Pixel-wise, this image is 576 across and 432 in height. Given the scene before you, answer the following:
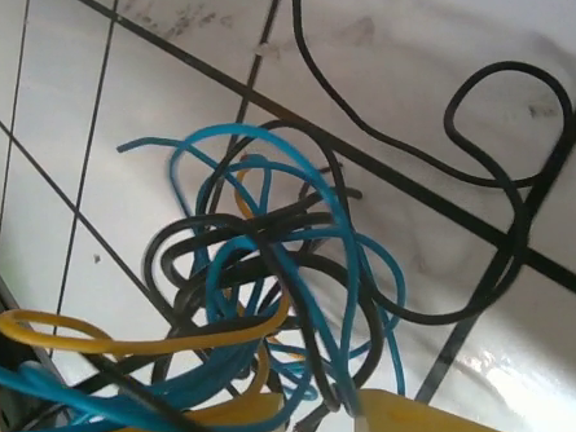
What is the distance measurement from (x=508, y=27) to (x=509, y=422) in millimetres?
91

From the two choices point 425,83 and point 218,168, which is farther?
point 218,168

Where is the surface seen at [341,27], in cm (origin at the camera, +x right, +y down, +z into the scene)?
(1.5, -5.3, 14.6)

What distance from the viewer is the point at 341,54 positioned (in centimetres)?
14.6

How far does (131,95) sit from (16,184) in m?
0.148

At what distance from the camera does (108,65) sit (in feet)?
0.784

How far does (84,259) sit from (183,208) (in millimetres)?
96

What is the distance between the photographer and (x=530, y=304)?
0.112 meters

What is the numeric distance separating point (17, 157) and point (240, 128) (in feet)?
0.744

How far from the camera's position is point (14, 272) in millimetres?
339

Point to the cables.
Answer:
[272, 250]

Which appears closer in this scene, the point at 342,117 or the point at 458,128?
the point at 458,128

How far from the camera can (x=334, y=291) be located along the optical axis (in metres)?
0.151

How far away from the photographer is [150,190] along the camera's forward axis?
0.717 feet

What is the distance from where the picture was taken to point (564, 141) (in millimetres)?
106

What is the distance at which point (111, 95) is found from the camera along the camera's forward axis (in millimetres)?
238

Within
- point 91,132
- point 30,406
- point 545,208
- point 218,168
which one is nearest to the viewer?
point 545,208

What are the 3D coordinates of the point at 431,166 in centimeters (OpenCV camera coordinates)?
(3.6, -1.3, 12.8)
